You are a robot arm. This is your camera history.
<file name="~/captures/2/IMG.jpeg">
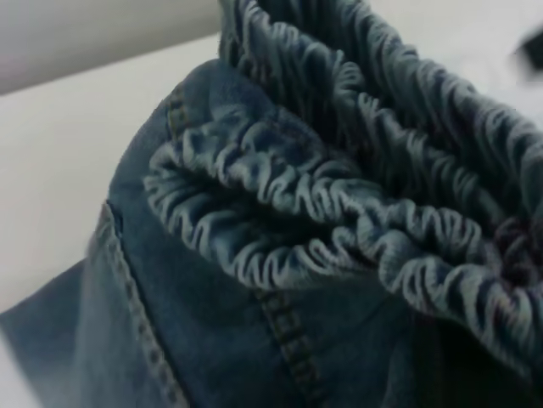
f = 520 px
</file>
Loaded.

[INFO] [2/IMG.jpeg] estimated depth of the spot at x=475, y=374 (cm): 9.1
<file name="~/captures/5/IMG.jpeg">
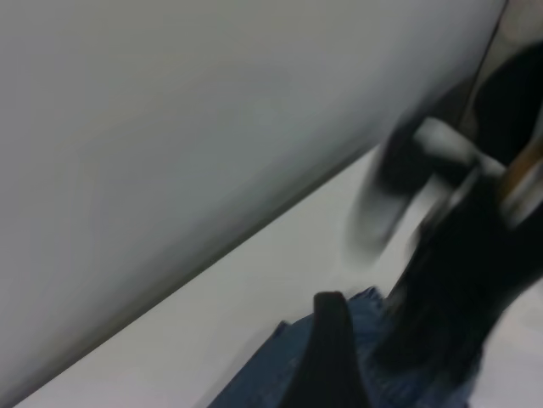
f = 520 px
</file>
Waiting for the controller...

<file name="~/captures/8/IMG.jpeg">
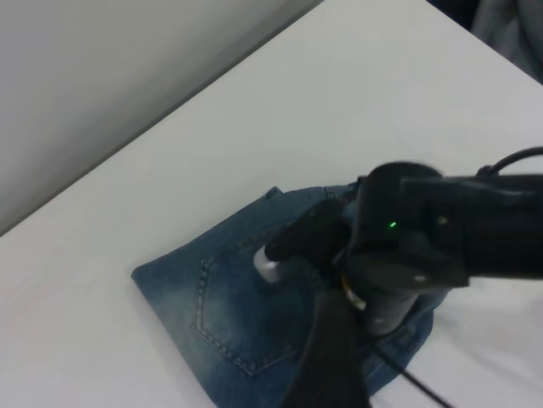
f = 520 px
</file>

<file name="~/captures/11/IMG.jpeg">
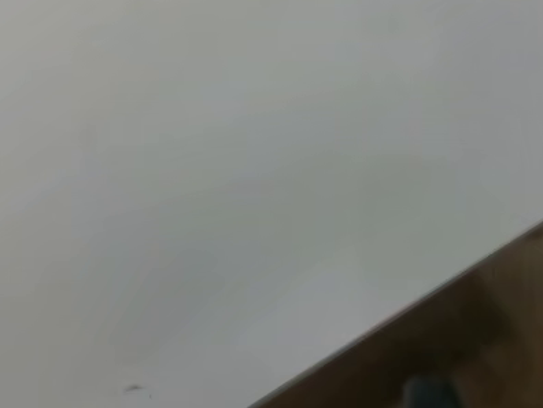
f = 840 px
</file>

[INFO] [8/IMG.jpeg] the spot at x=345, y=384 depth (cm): 8.7
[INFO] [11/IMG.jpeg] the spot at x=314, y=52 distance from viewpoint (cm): 46.1
